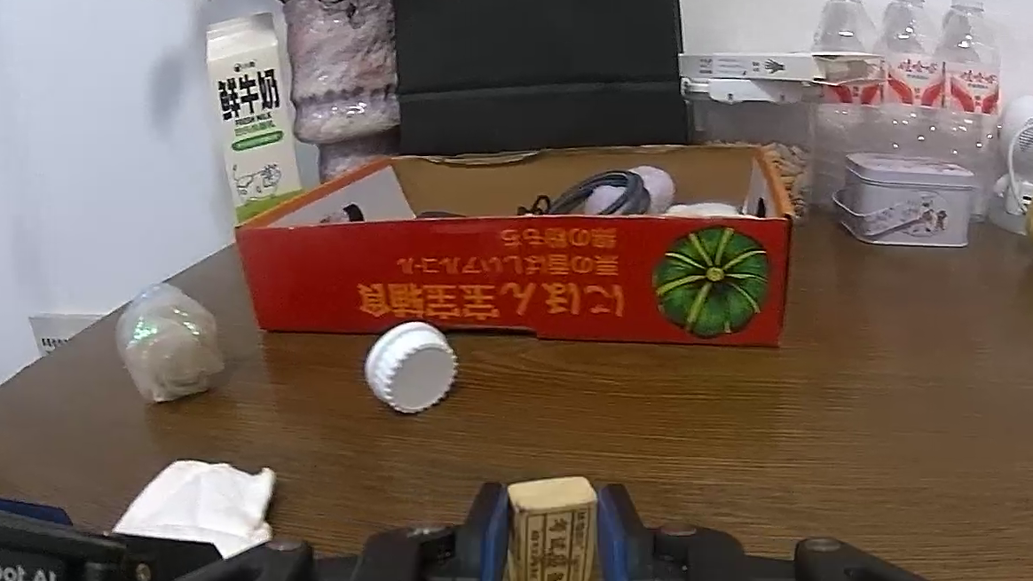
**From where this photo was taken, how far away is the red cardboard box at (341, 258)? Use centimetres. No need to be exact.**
36 centimetres, roughly.

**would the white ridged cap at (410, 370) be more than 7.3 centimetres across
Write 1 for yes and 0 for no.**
0

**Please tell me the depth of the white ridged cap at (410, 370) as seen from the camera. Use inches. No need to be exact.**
I'd say 11 inches.

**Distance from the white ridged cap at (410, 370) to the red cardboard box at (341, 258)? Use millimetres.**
Around 114 millimetres, point to point.

